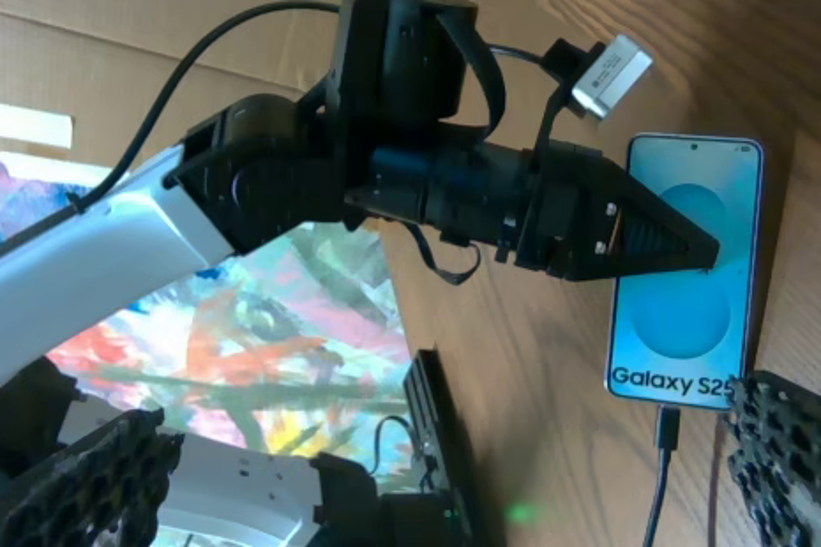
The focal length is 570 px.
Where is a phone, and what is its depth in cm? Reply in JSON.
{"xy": [682, 309], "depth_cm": 29.8}
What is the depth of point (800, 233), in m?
0.288
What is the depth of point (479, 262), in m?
0.589
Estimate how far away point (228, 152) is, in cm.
26.5
